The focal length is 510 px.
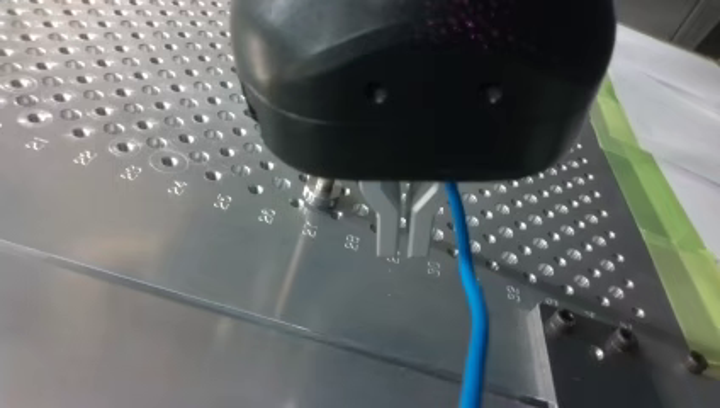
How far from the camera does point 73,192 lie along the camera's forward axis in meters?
0.205

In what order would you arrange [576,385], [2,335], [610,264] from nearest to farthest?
1. [2,335]
2. [576,385]
3. [610,264]

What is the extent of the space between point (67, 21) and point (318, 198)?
18.7 cm

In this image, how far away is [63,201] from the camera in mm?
201

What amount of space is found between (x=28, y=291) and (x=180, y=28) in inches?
8.46

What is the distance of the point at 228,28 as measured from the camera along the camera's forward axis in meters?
0.349

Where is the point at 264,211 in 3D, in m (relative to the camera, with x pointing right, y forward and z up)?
(-0.046, 0.231, 0.004)

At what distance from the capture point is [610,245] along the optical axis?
11.76 inches

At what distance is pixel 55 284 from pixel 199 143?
10.0 centimetres

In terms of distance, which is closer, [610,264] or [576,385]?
[576,385]

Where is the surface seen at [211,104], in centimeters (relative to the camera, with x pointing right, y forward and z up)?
(-8.3, 27.8, 6.2)

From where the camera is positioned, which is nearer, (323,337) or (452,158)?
(452,158)

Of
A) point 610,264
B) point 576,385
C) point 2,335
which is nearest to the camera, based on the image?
point 2,335

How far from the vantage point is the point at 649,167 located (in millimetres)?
396

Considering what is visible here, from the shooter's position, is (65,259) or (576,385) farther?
(576,385)

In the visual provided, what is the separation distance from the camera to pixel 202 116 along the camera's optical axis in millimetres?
269

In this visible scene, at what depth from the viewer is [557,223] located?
11.76 inches

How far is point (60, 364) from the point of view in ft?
0.511

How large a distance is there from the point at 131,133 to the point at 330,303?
0.126 meters

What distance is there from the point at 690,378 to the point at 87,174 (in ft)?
0.920

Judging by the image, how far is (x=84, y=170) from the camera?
8.48 inches

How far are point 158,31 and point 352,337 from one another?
234mm

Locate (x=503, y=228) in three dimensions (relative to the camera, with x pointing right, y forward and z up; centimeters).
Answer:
(7.5, 27.9, -0.5)
